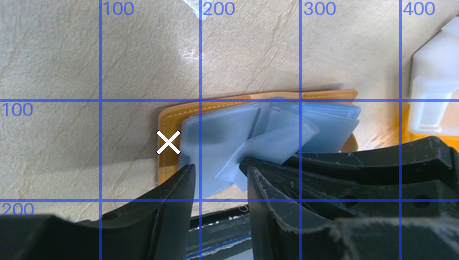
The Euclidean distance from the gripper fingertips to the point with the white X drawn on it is 3.7cm.
